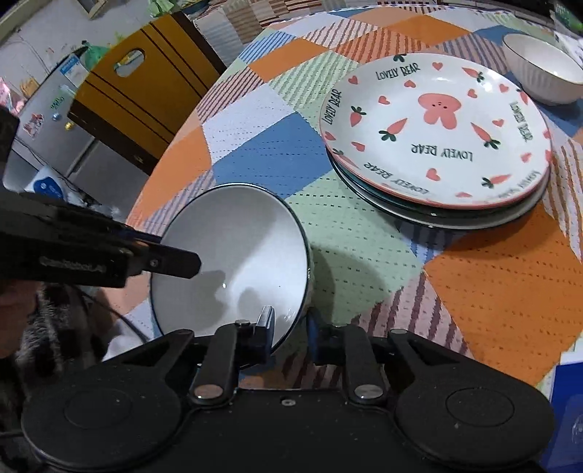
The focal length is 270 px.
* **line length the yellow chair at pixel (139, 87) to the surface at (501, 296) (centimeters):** 73.7
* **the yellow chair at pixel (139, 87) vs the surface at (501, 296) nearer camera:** surface at (501, 296)
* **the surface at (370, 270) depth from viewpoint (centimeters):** 19.4
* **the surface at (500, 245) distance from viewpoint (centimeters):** 15.8
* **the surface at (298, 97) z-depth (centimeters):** 31.7
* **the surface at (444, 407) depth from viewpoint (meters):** 0.047
